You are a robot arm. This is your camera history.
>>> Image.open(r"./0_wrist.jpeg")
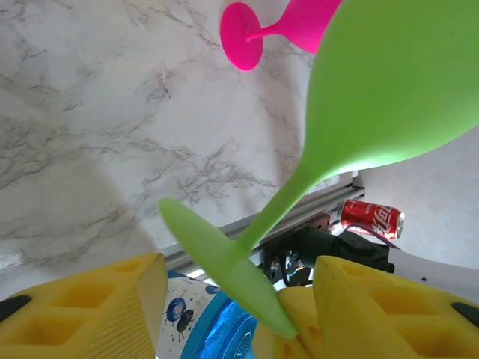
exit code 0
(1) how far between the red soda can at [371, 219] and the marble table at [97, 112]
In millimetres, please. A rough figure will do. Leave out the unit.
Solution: 527
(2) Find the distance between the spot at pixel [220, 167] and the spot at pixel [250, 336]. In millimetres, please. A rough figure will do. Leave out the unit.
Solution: 180
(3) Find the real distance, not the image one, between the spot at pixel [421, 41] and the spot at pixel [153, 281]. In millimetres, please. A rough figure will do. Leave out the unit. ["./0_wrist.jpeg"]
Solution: 112
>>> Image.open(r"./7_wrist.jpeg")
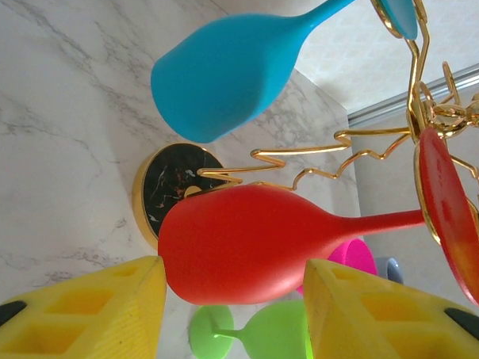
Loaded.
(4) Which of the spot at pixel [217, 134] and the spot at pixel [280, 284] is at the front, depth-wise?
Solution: spot at pixel [280, 284]
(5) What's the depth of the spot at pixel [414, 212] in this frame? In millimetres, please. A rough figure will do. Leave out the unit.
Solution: 140
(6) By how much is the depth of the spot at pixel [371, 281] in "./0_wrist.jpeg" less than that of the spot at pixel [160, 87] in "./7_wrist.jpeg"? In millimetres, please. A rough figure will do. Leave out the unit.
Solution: 156
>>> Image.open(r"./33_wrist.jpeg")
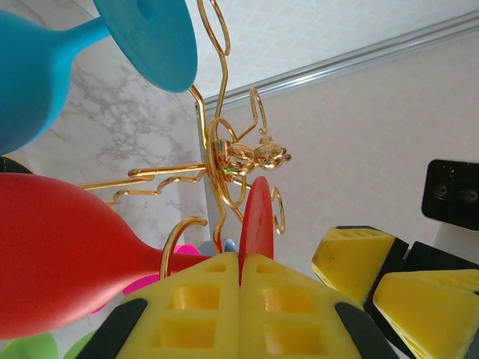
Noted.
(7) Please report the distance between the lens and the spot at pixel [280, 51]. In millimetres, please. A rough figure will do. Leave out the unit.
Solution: 726
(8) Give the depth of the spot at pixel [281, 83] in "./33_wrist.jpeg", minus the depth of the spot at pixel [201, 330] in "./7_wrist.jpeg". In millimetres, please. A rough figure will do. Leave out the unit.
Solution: 456
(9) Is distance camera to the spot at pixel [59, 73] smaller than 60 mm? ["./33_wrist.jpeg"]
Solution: No.
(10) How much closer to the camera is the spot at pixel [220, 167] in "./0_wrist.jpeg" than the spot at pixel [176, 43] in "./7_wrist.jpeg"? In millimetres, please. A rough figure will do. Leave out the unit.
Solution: 127
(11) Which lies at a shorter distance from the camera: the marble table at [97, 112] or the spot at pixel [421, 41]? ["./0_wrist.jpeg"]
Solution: spot at pixel [421, 41]
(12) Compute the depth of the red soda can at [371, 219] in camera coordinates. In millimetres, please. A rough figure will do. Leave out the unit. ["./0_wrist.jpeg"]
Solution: 577
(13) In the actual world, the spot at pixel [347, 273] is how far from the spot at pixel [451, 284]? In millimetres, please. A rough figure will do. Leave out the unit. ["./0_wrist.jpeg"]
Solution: 371
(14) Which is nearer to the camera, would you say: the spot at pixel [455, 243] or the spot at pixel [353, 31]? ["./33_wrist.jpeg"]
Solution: spot at pixel [455, 243]
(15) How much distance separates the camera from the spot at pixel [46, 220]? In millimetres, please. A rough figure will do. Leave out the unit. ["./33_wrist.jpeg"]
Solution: 126
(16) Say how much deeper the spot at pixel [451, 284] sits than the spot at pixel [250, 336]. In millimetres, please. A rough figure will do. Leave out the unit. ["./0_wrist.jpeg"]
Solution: 105
